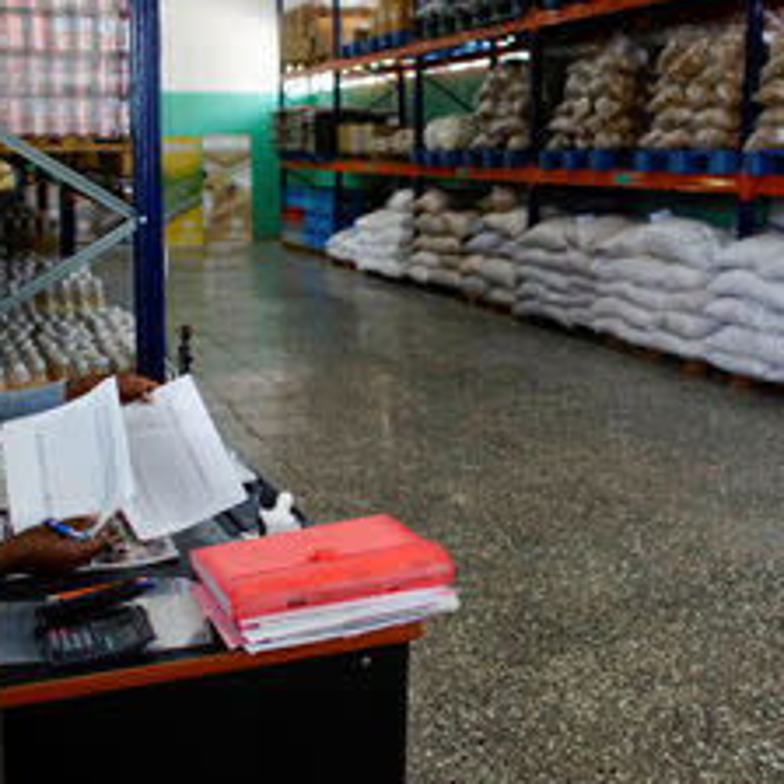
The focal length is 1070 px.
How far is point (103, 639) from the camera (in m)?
1.577
